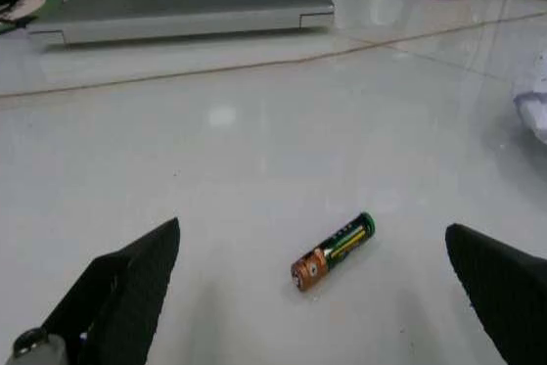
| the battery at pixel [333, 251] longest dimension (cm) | 4.2 |
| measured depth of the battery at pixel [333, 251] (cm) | 13.3 |
